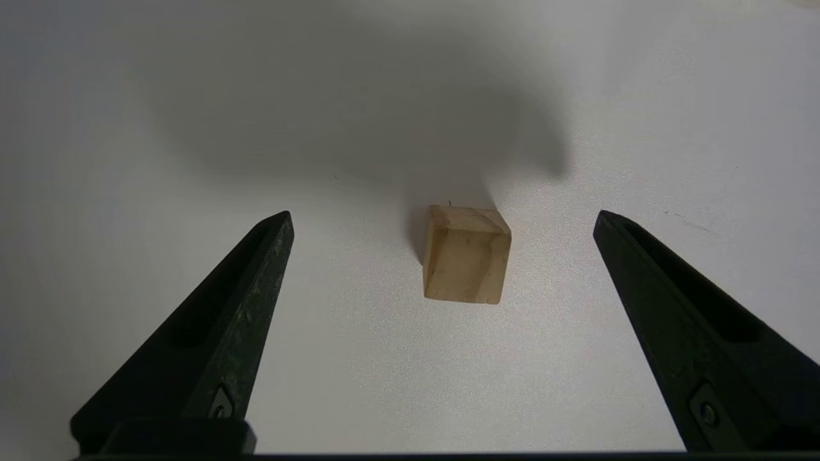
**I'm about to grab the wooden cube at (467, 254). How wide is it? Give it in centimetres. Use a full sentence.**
To grasp the wooden cube at (467, 254), the gripper must open about 2.6 cm.

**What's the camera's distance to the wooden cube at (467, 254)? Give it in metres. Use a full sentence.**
The camera is separated from the wooden cube at (467, 254) by 0.130 m.

